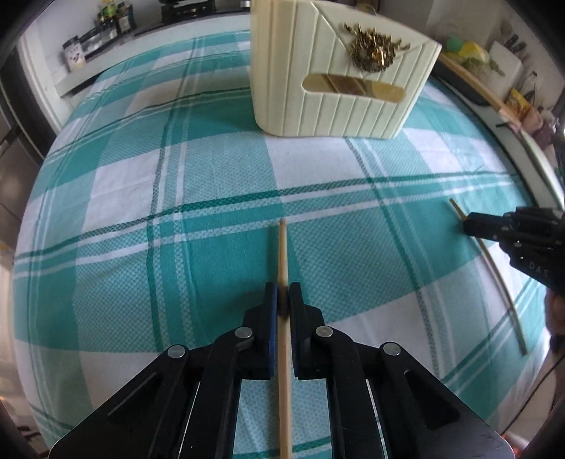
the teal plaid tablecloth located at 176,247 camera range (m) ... 0.135
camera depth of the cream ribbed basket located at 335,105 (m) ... 0.157
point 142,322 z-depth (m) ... 0.111
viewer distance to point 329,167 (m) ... 0.173
